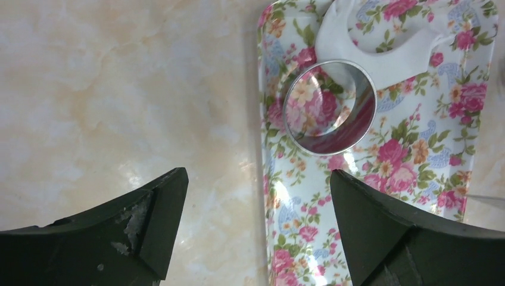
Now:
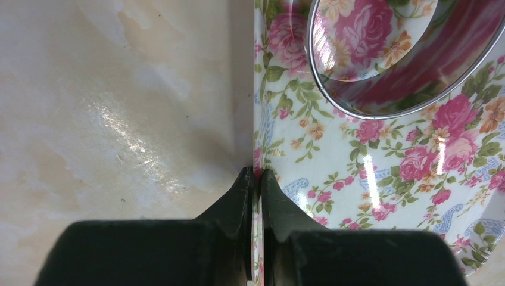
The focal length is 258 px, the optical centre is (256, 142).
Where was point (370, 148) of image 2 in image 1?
hidden
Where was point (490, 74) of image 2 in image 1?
[407, 126]
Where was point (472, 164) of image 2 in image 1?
[417, 186]
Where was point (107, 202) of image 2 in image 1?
hidden
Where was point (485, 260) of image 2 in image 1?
hidden
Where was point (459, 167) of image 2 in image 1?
[407, 188]
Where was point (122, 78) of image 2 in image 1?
[199, 133]
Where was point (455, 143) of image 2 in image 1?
[398, 171]
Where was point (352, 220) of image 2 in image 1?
[336, 230]
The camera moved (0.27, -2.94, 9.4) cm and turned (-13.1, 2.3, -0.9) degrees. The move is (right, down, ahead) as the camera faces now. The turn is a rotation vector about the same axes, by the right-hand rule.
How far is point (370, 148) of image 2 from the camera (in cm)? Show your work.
In image 1: hidden, so can't triangulate
Estimated depth: about 15.7 cm
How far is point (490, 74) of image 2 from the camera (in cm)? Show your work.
In image 1: (407, 126)
Lens distortion: small
With the camera's turn undone = (407, 126) rotated by (13.1, -2.3, 0.9) degrees = (400, 68)
Parallax in x = 400 - 490 = -90 px
Pixels from centre = 400 - 256 = 144 px
Depth = (focal length * move right - pixels from centre * move ahead) / parallax = (258 * 0.27 - 144 * 9.4) / (-90) = (69.66 - 1353.6) / (-90) = -1283.94 / (-90) = 14.3 cm
